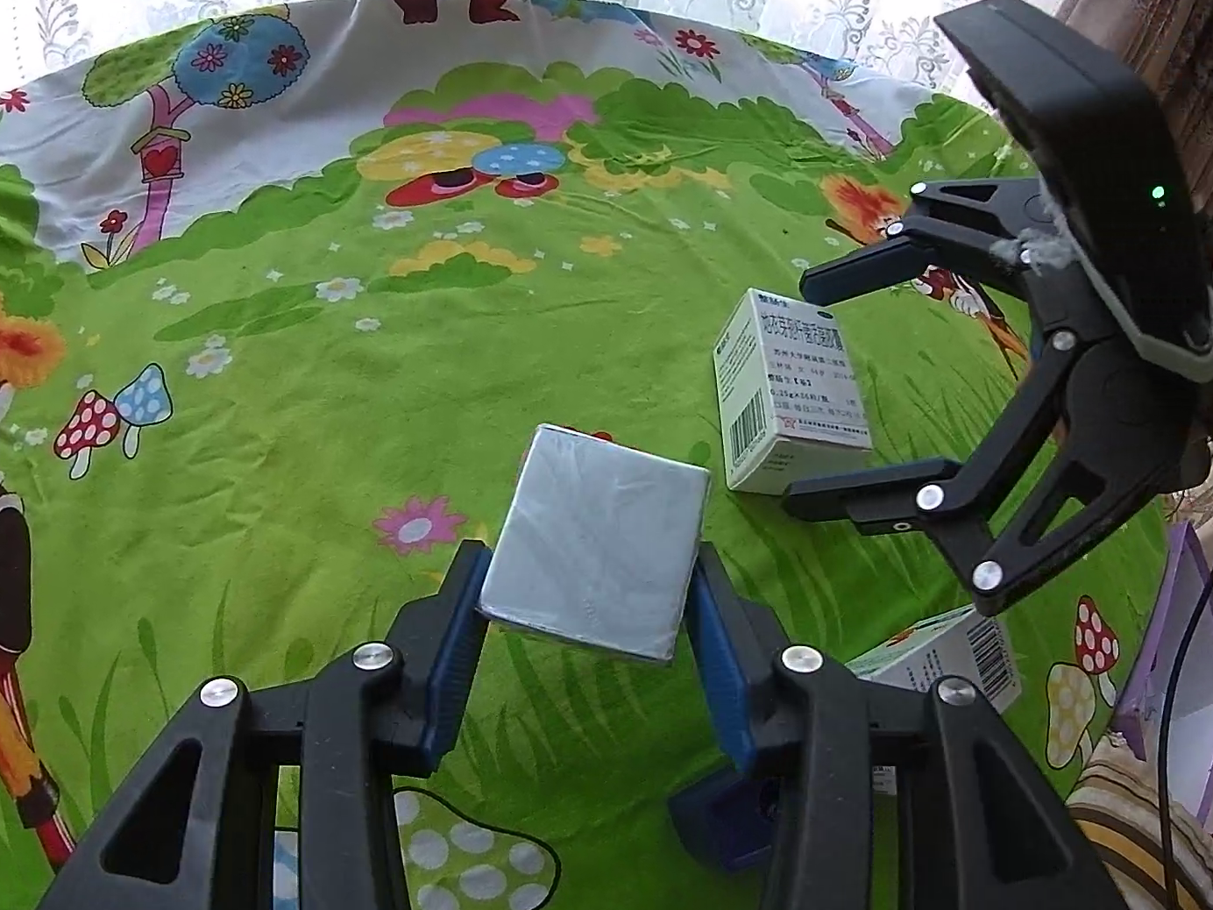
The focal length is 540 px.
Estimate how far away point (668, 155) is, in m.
0.329
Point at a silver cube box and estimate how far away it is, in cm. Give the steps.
Position in the image: (600, 536)
Endpoints: (505, 519), (691, 567)
Size in pixels = √((691 − 505)² + (567 − 519)²) = 192 px
Physical size ≈ 3.9 cm
Depth = focal length × physical size ÷ size in pixels = 540 × 3.9 ÷ 192 = 11.0 cm
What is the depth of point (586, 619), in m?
0.098
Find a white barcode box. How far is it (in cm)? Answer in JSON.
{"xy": [785, 386], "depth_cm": 17.0}
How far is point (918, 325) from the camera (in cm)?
28.3
